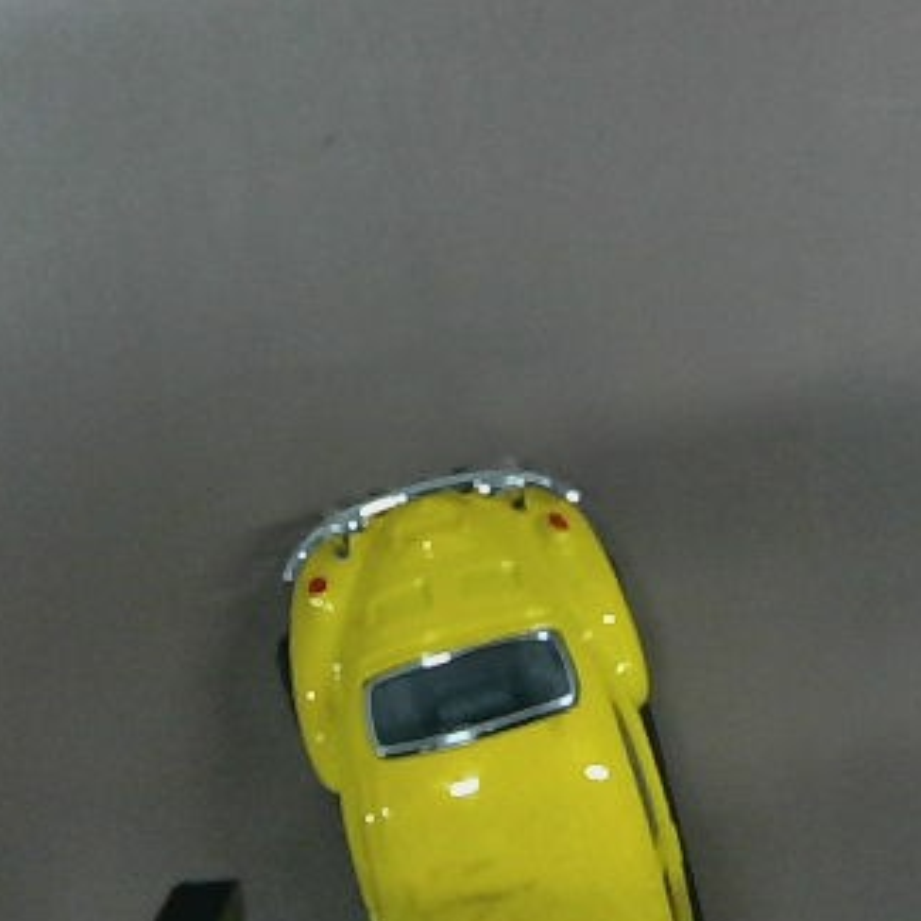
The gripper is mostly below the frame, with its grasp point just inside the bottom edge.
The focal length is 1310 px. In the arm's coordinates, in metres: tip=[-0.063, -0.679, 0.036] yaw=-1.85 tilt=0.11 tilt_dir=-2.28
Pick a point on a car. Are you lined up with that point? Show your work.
Car: pixel (463, 656)
Spot straight below the gripper: (626, 898)
Offset right in the image ≈ -0.020 m
Offset up in the image ≈ 0.032 m
Image right, in the arm's axes = (cos(yaw), sin(yaw)) = (cos(-1.85), sin(-1.85)) = (-0.276, -0.961)
Image up, in the arm's axes = (-sin(yaw), cos(yaw)) = (0.961, -0.276)
Move = offset right · image right + offset up · image up = -0.020 · (-0.276, -0.961) + 0.032 · (0.961, -0.276) = (0.036, 0.010) m
Goal = tip + move = (-0.063, -0.679) + (0.036, 0.010) = (-0.027, -0.669) m
Distance to move = √(0.036² + 0.010²) = 0.037 m
Lined up (within 0.02 m)? 0.037 ≥ 0.02, so no
